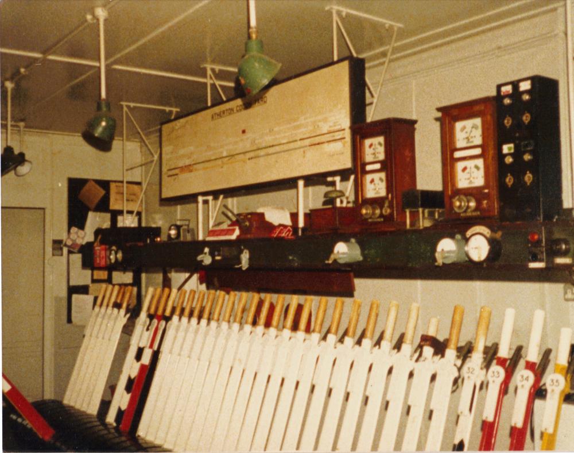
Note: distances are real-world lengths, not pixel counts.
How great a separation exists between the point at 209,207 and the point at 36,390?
8.51 ft

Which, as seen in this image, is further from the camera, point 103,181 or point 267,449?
point 103,181

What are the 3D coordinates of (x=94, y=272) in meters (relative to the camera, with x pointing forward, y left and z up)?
(5.77, 1.92, -0.46)

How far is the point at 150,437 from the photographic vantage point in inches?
129

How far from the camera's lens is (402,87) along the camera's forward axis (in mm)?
3398

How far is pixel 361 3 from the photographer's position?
2.63m

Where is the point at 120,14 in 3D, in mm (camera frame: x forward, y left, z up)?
(2752, 788, 1006)

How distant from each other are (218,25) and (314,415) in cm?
194

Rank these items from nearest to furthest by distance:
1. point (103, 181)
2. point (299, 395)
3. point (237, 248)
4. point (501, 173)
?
point (501, 173) < point (299, 395) < point (237, 248) < point (103, 181)

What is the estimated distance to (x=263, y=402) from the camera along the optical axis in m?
3.06

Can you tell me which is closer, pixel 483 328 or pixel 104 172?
pixel 483 328

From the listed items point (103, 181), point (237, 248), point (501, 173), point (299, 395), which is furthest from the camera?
point (103, 181)

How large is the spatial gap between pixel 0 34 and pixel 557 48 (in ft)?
8.94

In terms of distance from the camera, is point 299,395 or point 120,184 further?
point 120,184

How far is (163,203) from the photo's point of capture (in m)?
5.64

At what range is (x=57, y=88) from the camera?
4047mm

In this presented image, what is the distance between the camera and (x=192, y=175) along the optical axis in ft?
13.4

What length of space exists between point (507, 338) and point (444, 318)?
31.5 inches

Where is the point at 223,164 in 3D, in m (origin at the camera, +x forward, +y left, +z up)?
(3.79, 0.41, 0.40)

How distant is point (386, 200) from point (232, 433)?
54.3 inches

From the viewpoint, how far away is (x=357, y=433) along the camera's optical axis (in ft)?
11.5

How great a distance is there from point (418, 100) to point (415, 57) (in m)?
0.24

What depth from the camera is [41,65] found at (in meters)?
3.50
